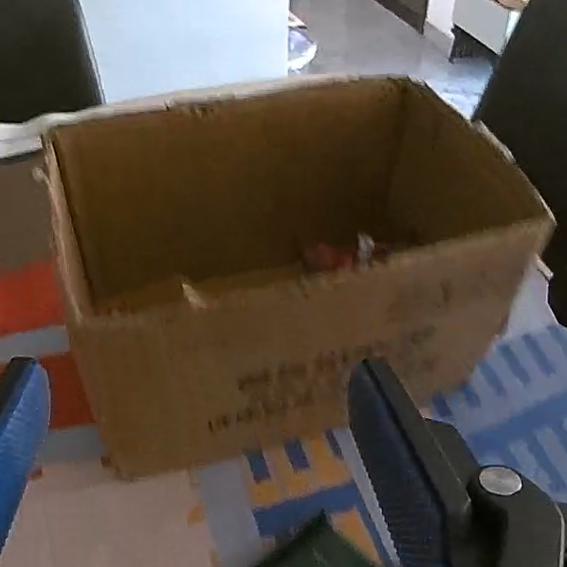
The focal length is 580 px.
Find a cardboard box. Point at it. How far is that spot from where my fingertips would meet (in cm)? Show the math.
Where the fingertips would meet: pixel (196, 370), depth ~ 13.1 cm
Cardboard box: pixel (186, 212), depth ~ 37.5 cm
Forward = object depth - fingertip depth = 37.5 - 13.1 = 24.4 cm
Right of the fingertips ~ -0.7 cm
Down from the fingertips ~ -3.8 cm
Total distance = sqrt(forward**2 + right**2 + down**2) = sqrt(24.4**2 + (-0.7)**2 + (-3.8)**2) = 24.7 cm
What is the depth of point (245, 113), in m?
0.34
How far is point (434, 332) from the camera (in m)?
0.28
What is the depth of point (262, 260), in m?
0.42
